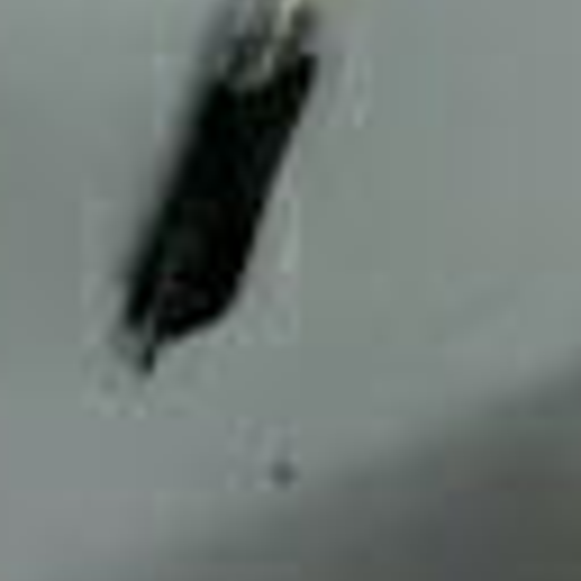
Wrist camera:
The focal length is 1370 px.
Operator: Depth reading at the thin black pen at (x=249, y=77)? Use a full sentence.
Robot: The camera depth at the thin black pen at (x=249, y=77) is 20cm.
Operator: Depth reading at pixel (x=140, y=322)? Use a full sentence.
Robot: The camera depth at pixel (x=140, y=322) is 22cm.
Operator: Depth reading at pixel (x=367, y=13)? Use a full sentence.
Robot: The camera depth at pixel (x=367, y=13) is 21cm.
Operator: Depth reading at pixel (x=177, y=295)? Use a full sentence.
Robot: The camera depth at pixel (x=177, y=295) is 21cm.
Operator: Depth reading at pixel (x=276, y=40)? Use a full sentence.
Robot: The camera depth at pixel (x=276, y=40) is 20cm.
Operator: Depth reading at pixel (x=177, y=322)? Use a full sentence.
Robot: The camera depth at pixel (x=177, y=322) is 22cm.
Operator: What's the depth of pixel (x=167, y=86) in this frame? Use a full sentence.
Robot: The camera sees pixel (x=167, y=86) at a depth of 21cm.
